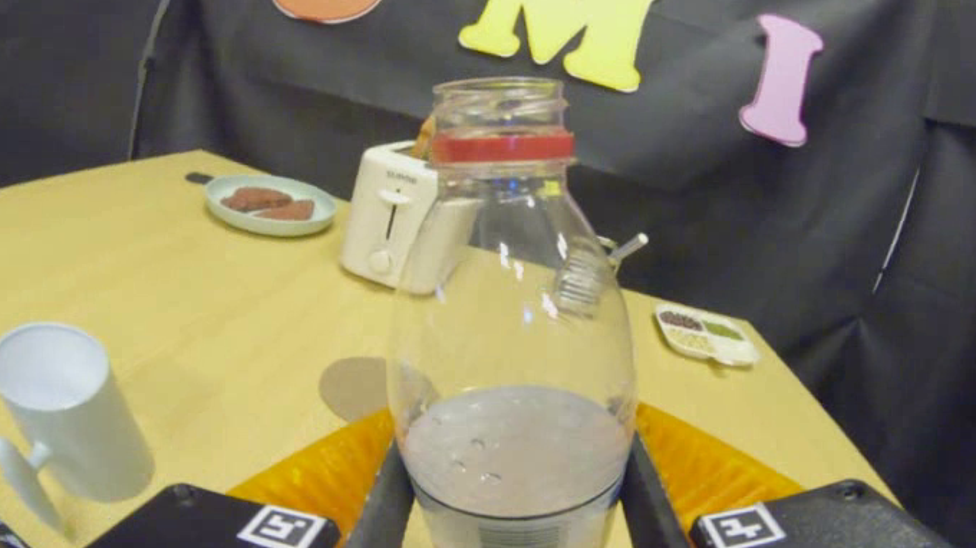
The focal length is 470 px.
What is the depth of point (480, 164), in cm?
9.3
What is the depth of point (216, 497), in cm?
6.6
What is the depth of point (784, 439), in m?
0.395
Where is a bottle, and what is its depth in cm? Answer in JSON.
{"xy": [510, 365], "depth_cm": 9.1}
